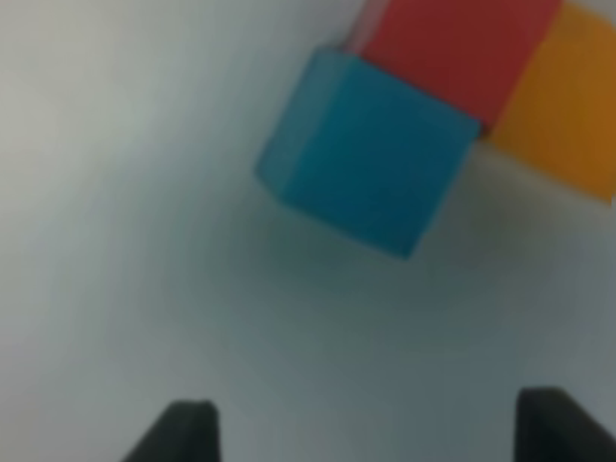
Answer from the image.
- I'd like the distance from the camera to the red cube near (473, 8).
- ~22.1 cm
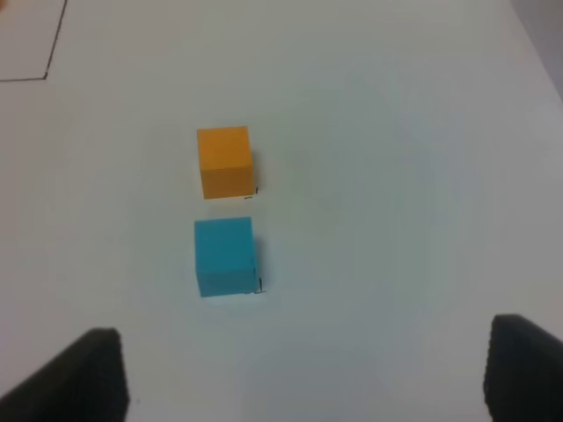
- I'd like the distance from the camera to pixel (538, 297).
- ~38.4 cm
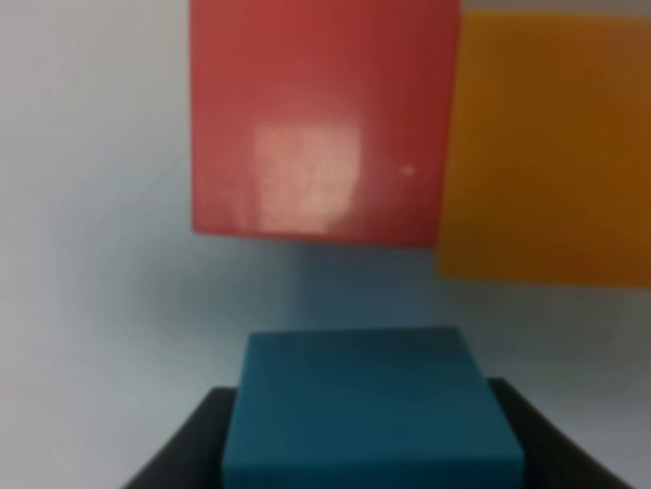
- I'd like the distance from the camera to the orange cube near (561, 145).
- ~9.9 cm
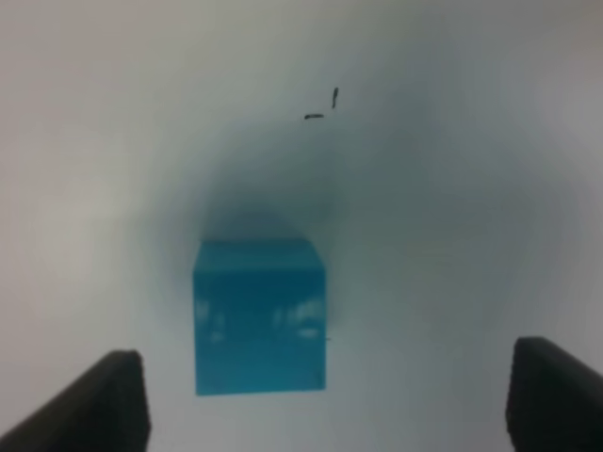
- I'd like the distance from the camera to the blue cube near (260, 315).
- ~17.1 cm
